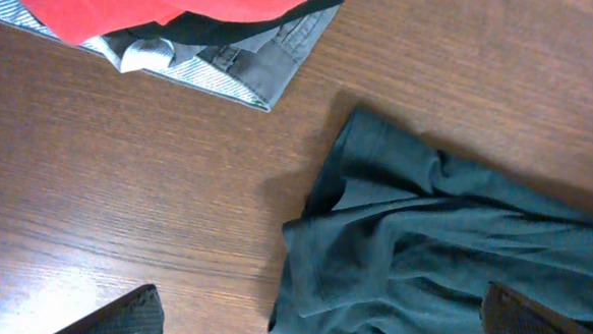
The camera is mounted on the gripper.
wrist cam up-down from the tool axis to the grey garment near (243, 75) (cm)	up 4.1
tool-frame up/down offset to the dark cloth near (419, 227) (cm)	down 6.9
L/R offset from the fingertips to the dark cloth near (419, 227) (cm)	right 7.4
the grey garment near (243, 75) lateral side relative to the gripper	left
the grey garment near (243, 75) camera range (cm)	21.1
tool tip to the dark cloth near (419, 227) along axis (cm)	14.2
